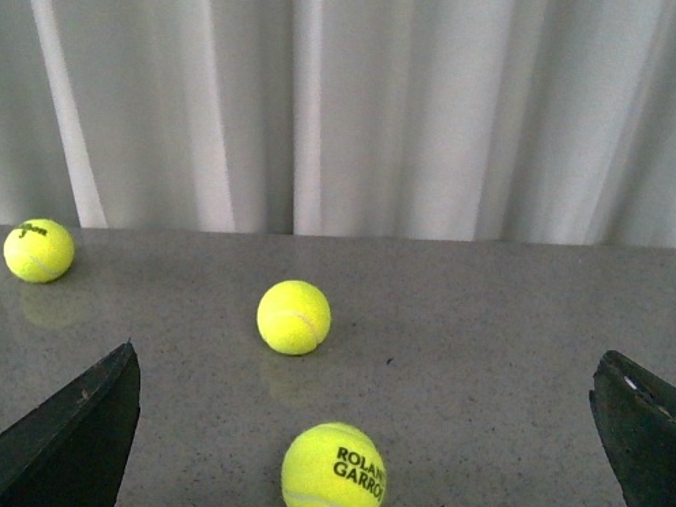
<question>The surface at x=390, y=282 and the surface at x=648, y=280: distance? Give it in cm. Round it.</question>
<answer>Around 30cm</answer>
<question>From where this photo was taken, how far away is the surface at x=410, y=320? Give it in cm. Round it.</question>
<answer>Around 56cm</answer>
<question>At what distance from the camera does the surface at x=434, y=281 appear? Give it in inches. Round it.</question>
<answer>Around 25in</answer>
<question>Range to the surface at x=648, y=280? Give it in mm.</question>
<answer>Around 644mm</answer>
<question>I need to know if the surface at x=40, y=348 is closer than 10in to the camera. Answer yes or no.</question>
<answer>No</answer>
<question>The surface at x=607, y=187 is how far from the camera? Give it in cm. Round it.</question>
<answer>Around 67cm</answer>
